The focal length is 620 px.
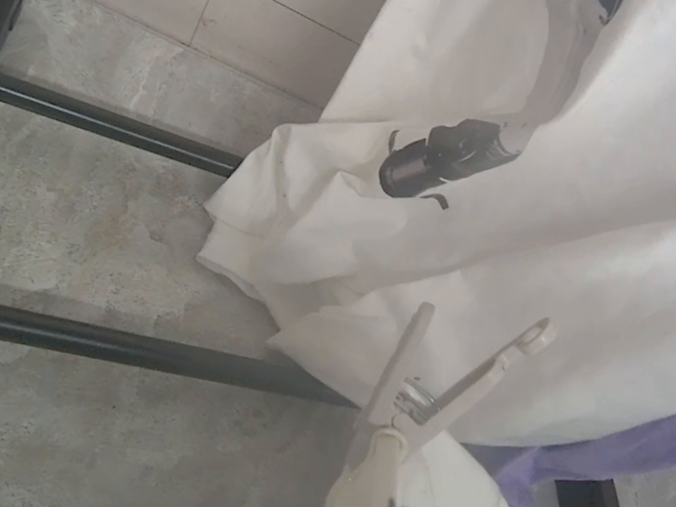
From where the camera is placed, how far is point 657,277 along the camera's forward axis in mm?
301

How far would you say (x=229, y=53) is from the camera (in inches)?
23.42

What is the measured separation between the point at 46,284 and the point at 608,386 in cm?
34.0

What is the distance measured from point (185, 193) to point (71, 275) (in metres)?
0.102

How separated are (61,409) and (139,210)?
0.451 ft

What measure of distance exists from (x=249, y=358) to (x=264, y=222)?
0.101 metres

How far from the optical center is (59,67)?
0.481m

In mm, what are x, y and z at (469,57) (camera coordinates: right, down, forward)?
(88, -124, 403)

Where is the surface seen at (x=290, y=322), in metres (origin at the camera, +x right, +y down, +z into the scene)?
(-0.035, 0.045, 0.479)

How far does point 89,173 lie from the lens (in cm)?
45.6

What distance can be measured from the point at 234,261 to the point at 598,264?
26.4 centimetres

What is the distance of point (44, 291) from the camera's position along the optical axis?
1.349 ft

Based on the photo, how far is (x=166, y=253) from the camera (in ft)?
1.513

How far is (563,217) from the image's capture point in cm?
36.5

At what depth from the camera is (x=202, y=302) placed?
18.09 inches

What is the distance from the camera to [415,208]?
0.444 meters

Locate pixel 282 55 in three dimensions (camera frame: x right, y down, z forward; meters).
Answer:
(-0.056, -0.185, 0.602)
